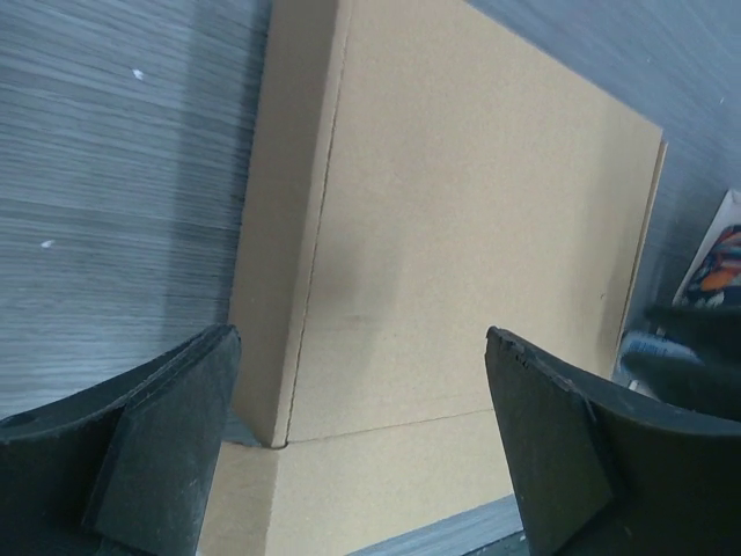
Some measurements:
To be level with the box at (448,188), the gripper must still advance 7.3 centimetres.
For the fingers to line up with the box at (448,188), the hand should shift 3.7 centimetres to the right.
